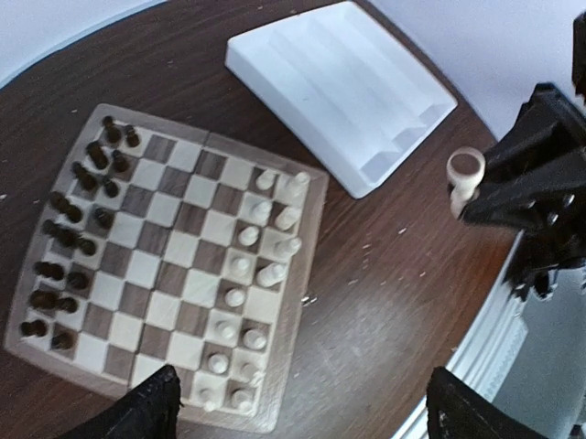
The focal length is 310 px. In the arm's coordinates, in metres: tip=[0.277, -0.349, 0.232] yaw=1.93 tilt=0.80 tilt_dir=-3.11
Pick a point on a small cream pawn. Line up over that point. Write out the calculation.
Small cream pawn: pixel (271, 274)
Where the gripper would land: (237, 347)
Error right in the image ≈ 0.029 m
Error up in the image ≈ 0.072 m
Image right, in the arm's axes = (cos(yaw), sin(yaw)) = (cos(1.93), sin(1.93)) = (-0.352, 0.936)
Image up, in the arm's axes = (-sin(yaw), cos(yaw)) = (-0.936, -0.352)
Move = error right × image right + error up × image up = 0.029 × (-0.352, 0.936) + 0.072 × (-0.936, -0.352) = (-0.078, 0.002) m
Target = tip + move = (0.277, -0.349) + (-0.078, 0.002) = (0.199, -0.347) m
Length of the move = √((-0.078)² + 0.002²) = 0.078 m
Already lined up (within 0.02 m)? 0.078 ≥ 0.02, so no
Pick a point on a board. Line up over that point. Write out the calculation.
Board: pixel (151, 306)
Where the gripper would land: (237, 347)
Error right in the image ≈ -0.083 m
Error up in the image ≈ 0.033 m
Image right, in the arm's axes = (cos(yaw), sin(yaw)) = (cos(1.93), sin(1.93)) = (-0.352, 0.936)
Image up, in the arm's axes = (-sin(yaw), cos(yaw)) = (-0.936, -0.352)
Move = error right × image right + error up × image up = -0.083 × (-0.352, 0.936) + 0.033 × (-0.936, -0.352) = (-0.002, -0.089) m
Target = tip + move = (0.277, -0.349) + (-0.002, -0.089) = (0.275, -0.438) m
Length of the move = √((-0.002)² + (-0.089)²) = 0.089 m
Already lined up (within 0.02 m)? 0.089 ≥ 0.02, so no
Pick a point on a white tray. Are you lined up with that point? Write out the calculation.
White tray: pixel (359, 100)
Where the gripper would land: (237, 347)
Error right in the image ≈ 0.154 m
Error up in the image ≈ 0.339 m
Image right, in the arm's axes = (cos(yaw), sin(yaw)) = (cos(1.93), sin(1.93)) = (-0.352, 0.936)
Image up, in the arm's axes = (-sin(yaw), cos(yaw)) = (-0.936, -0.352)
Move = error right × image right + error up × image up = 0.154 × (-0.352, 0.936) + 0.339 × (-0.936, -0.352) = (-0.372, 0.025) m
Target = tip + move = (0.277, -0.349) + (-0.372, 0.025) = (-0.095, -0.324) m
Length of the move = √((-0.372)² + 0.025²) = 0.373 m
Lined up (within 0.02 m)? 0.373 ≥ 0.02, so no
